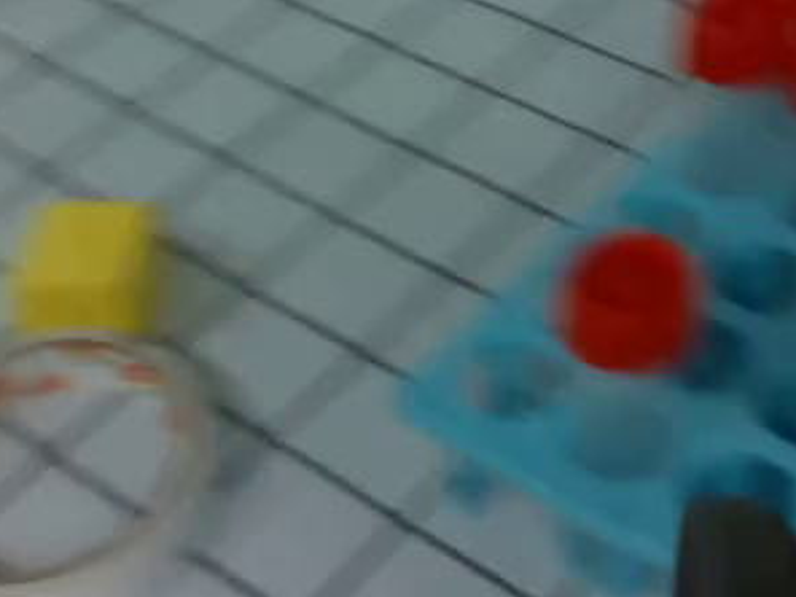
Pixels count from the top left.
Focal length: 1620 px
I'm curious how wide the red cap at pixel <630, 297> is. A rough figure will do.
My estimate is 3 centimetres.
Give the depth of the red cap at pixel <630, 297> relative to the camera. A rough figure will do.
About 35 centimetres.
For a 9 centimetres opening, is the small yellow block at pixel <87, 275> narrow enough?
Yes.
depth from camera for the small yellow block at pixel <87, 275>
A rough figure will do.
47 centimetres, roughly.
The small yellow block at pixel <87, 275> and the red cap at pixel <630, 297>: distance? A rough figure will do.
Looks like 18 centimetres.
